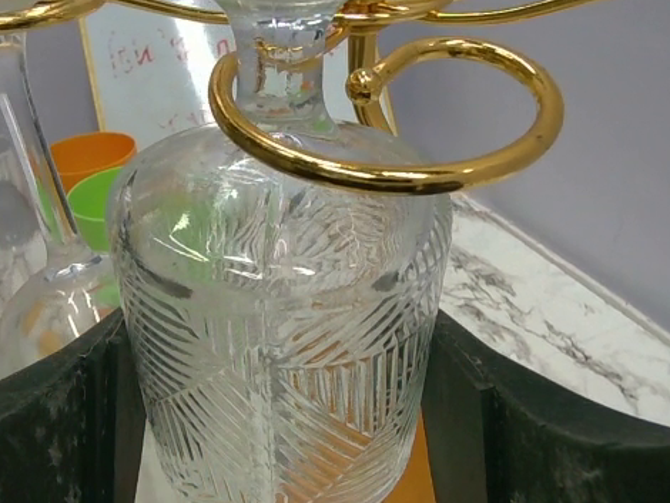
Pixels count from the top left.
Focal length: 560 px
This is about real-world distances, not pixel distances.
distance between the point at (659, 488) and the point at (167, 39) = 27 inches
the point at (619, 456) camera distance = 2 inches
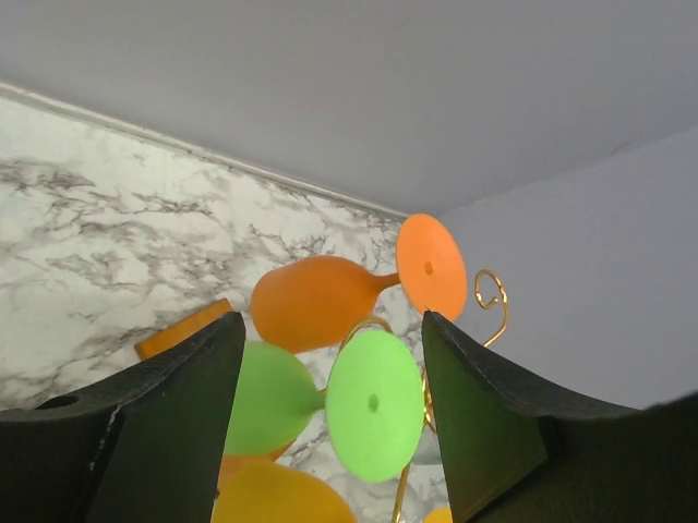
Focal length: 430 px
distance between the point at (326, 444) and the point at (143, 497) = 23 inches
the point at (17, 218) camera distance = 16 inches
